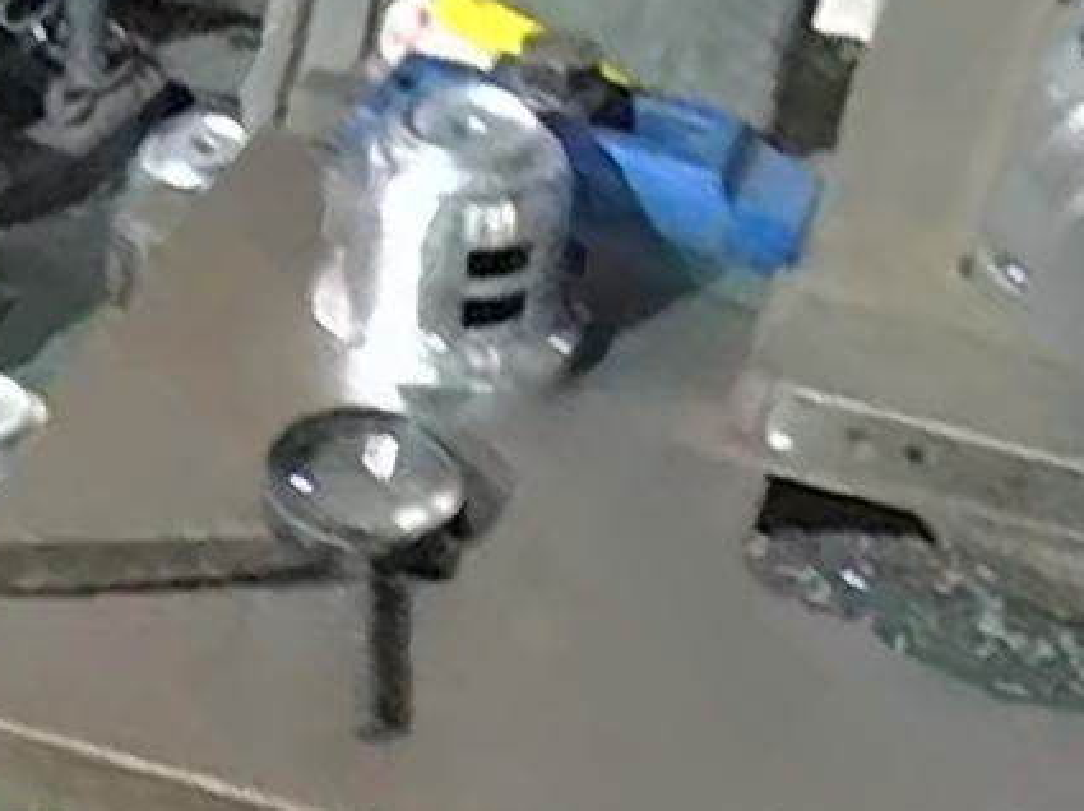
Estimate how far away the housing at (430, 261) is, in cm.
58.9
